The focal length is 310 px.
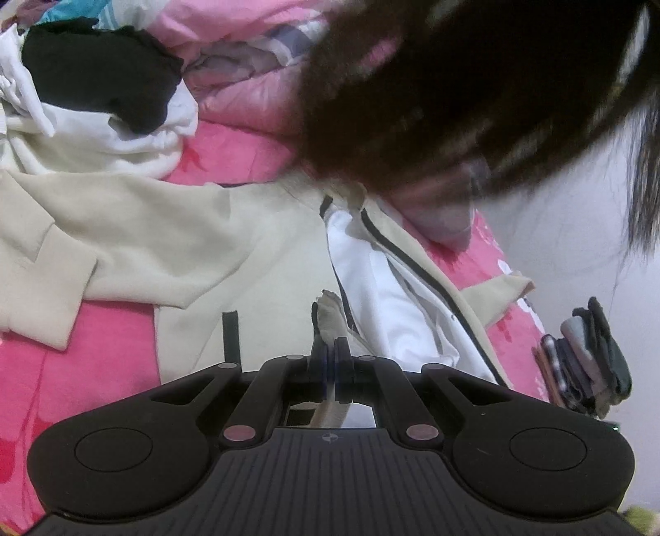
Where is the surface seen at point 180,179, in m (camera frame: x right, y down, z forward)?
(-0.216, -0.136, 0.389)

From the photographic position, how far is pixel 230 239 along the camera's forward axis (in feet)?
1.13

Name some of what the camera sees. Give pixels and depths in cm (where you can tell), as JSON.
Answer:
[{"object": "pink blanket", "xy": [74, 391]}, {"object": "cream jacket", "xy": [231, 247], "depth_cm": 34.4}]

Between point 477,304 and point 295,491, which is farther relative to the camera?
point 477,304

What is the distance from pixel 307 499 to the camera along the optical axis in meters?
0.04

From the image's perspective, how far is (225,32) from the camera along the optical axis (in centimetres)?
37.5

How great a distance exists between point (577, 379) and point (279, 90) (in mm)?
842

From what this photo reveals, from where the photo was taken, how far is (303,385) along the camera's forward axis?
97 millimetres

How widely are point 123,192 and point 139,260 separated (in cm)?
7.8

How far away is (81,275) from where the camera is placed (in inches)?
8.38

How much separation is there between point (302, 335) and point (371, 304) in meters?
0.12

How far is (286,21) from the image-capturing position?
0.42m

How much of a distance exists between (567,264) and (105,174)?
166.5 cm

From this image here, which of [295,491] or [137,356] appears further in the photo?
[137,356]

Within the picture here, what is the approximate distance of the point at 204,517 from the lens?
0.04 metres

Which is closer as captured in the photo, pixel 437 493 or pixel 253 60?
pixel 437 493

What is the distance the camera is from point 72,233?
0.23m

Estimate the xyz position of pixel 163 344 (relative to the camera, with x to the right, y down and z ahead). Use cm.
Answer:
(-14.6, 6.0, 23.4)
